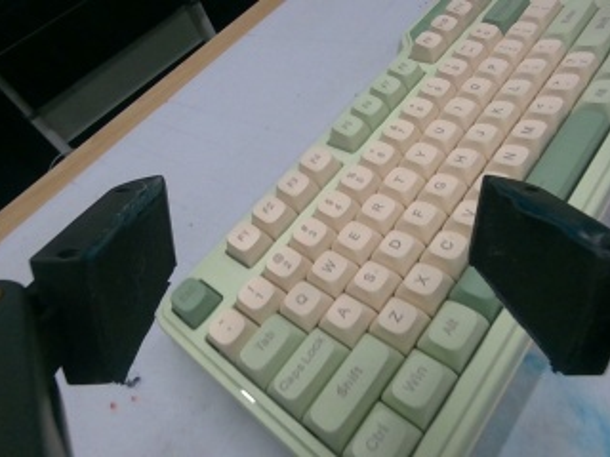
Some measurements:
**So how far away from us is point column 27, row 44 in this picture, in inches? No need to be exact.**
52 in

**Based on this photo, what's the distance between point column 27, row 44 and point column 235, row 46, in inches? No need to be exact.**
50 in

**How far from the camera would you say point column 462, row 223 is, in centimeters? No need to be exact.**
17 cm

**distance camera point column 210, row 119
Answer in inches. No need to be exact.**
14 in

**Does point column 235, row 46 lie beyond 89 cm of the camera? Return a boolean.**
false

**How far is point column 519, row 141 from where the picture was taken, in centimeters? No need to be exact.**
20 cm

